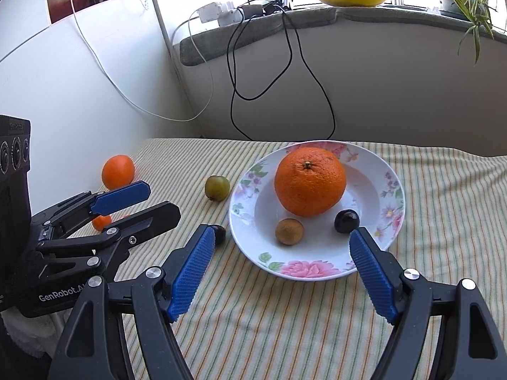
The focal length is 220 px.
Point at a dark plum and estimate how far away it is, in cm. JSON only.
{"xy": [347, 221], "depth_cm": 19.2}
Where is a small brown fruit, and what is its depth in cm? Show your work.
Position in the image: (288, 232)
Edges: (289, 218), (289, 245)
Size in the image = 245 - 218 = 27 px
True size: about 2.6 cm
Distance = focal length * true size / size in the image = 220 * 2.6 / 27 = 21.2 cm
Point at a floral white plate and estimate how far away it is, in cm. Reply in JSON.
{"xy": [364, 189], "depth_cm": 22.9}
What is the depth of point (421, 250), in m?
0.171
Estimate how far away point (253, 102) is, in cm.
53.6
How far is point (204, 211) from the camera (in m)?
0.268
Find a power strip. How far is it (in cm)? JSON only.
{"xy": [222, 13], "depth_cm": 41.9}
